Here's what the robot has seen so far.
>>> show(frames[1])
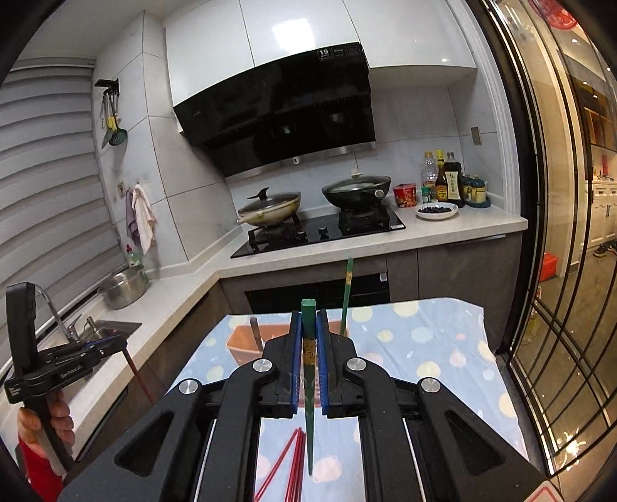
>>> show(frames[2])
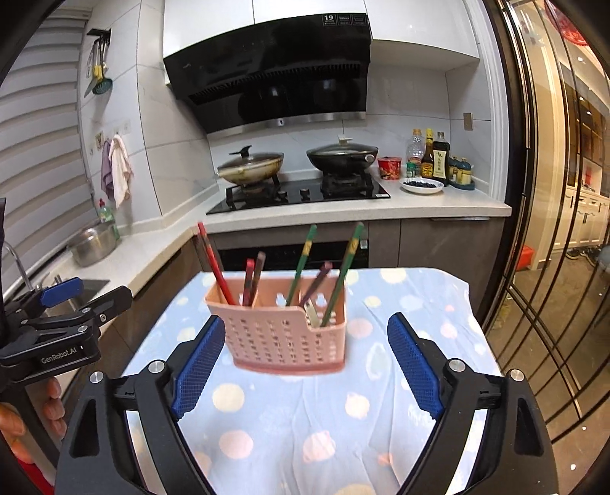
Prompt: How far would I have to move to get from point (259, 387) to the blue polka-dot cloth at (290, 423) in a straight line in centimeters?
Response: 7.8 cm

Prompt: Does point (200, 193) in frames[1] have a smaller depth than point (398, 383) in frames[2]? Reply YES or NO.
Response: NO

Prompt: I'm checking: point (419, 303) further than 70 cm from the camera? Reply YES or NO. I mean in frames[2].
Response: NO

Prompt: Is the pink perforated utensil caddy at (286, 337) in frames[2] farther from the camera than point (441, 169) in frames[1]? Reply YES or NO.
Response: NO

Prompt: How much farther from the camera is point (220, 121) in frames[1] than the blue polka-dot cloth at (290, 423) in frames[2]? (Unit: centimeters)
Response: 65.1 cm

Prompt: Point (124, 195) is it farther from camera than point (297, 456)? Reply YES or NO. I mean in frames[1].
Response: YES

